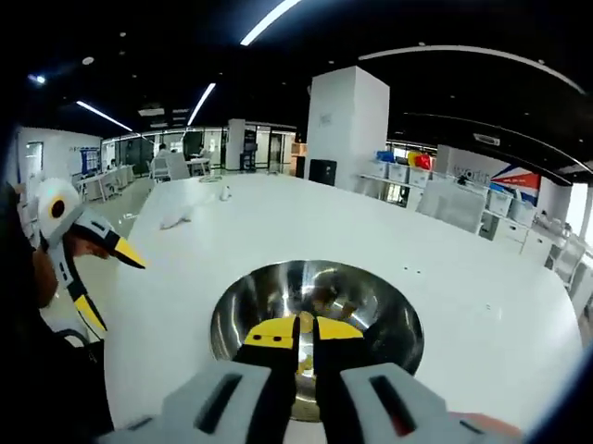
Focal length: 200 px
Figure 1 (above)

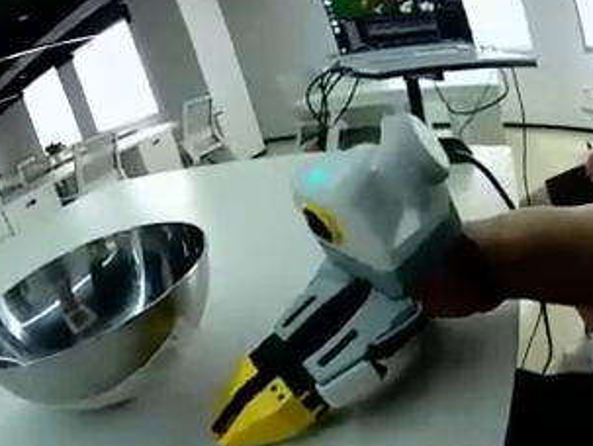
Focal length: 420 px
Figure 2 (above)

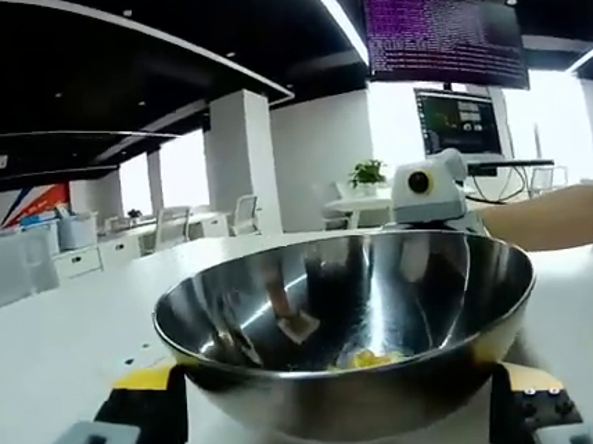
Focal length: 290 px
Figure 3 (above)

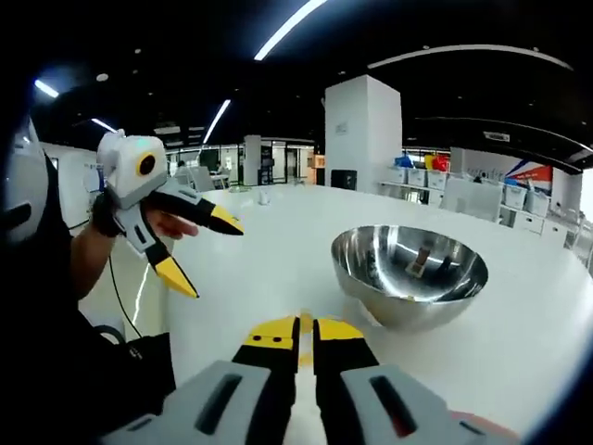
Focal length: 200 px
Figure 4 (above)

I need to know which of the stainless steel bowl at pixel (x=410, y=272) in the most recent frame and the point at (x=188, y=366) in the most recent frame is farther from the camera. stainless steel bowl at pixel (x=410, y=272) in the most recent frame
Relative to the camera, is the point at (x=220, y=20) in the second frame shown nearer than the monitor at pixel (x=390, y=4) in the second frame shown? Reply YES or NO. NO
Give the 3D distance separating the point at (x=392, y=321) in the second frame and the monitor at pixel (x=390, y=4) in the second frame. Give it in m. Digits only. 0.88
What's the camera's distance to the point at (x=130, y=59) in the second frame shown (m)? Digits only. 4.97
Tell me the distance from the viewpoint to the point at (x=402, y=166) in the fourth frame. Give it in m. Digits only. 2.43
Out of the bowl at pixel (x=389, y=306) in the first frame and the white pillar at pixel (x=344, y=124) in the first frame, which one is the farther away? white pillar
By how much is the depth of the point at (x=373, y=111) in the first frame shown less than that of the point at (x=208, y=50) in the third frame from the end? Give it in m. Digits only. 1.53
